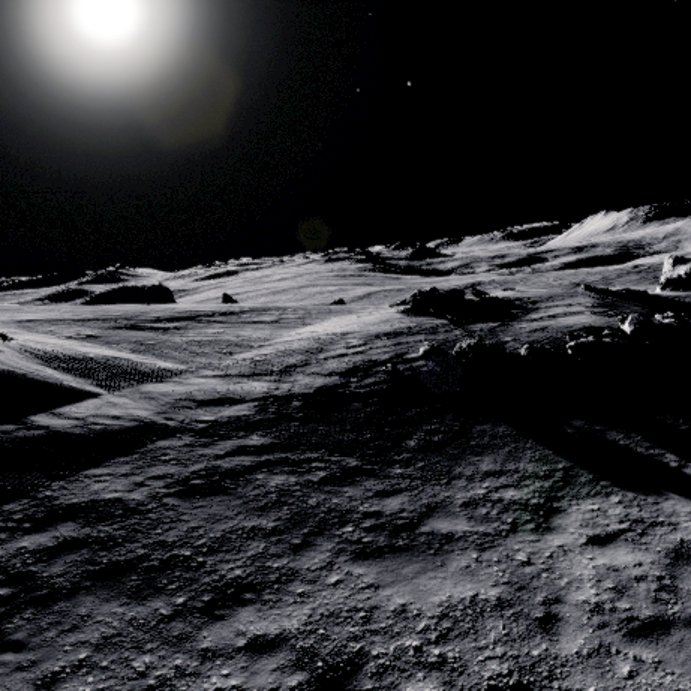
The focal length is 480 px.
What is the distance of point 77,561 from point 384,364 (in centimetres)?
1123

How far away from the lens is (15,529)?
9.37 metres

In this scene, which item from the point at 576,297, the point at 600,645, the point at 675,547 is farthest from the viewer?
the point at 576,297

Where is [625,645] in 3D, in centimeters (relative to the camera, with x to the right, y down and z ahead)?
(367, 388, 655)

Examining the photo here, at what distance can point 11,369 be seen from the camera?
1561cm

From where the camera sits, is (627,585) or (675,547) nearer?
(627,585)

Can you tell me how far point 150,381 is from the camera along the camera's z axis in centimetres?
1779

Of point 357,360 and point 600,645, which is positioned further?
point 357,360

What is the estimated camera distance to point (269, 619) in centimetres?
748

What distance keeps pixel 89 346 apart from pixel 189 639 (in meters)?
17.0

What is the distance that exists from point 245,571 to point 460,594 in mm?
3479

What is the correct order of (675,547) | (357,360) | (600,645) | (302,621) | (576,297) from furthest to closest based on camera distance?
(576,297), (357,360), (675,547), (302,621), (600,645)

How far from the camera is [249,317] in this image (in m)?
29.8

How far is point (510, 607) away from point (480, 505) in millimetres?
2662

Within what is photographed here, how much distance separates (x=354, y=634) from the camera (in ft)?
23.3

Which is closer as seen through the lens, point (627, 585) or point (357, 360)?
point (627, 585)

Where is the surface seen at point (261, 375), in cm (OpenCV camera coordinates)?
(-315, 107, 1858)

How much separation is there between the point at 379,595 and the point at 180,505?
4524 mm

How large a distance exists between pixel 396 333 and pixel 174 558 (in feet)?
45.6

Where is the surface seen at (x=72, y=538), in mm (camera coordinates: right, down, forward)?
(-4793, 3362, 9149)

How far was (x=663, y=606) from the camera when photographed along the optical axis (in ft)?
23.2

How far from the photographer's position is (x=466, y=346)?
16.4m

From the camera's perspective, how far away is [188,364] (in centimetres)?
2015
